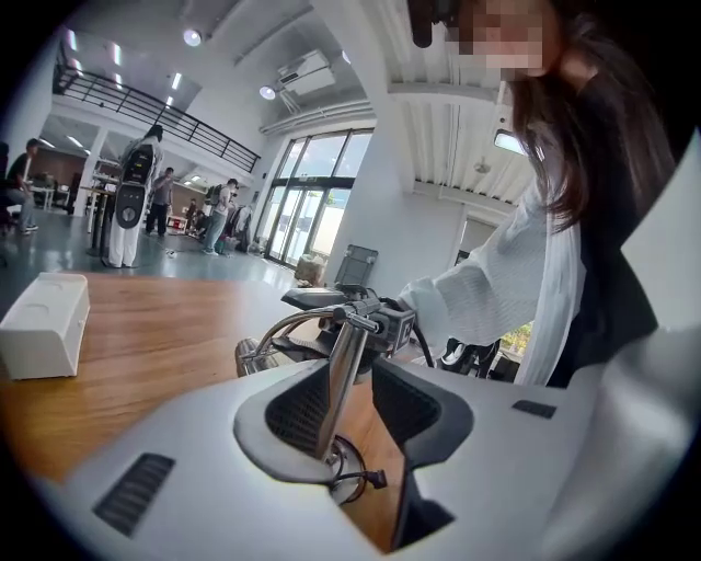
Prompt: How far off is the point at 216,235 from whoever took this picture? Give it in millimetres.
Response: Approximately 2929mm

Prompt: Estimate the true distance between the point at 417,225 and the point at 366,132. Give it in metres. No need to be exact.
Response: Approximately 3.47m

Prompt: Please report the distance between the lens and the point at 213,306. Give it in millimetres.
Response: Approximately 525mm

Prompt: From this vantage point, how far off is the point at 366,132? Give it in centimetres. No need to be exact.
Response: Approximately 389cm

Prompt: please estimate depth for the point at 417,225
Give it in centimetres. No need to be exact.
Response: Approximately 303cm

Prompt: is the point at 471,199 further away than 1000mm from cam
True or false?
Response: True

